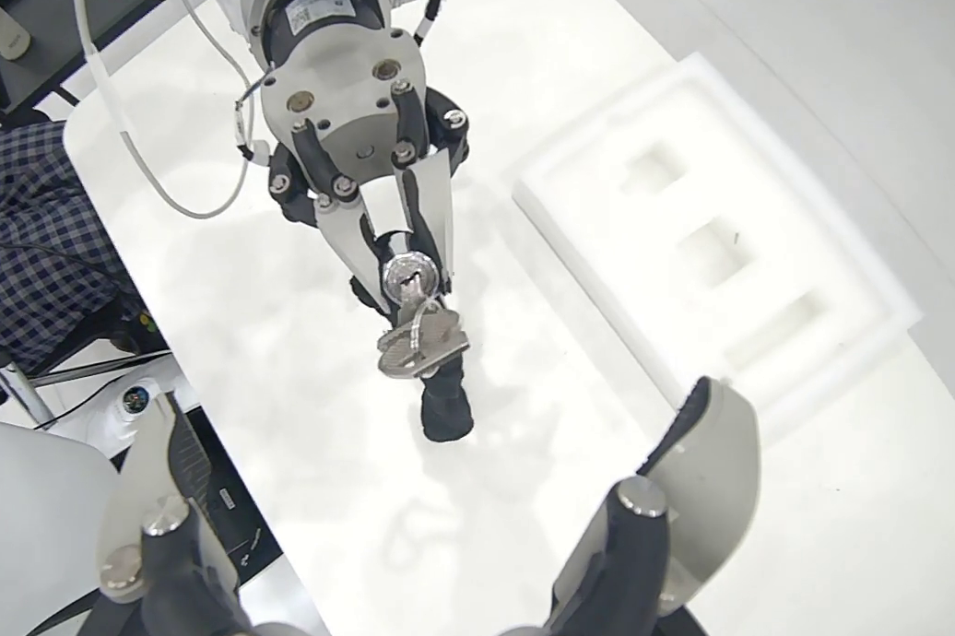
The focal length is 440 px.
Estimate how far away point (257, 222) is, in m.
0.474
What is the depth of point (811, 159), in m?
0.938
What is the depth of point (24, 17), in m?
0.848
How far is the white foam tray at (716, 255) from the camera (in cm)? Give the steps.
Physical size: about 21.3 cm
Edge pixels: (615, 328), (814, 177)
Apparent size = sqrt((814 - 615)^2 + (328 - 177)^2) = 250 px
Distance from the camera = focal length * physical size / apparent size = 440 * 21.3 / 250 = 37.5 cm
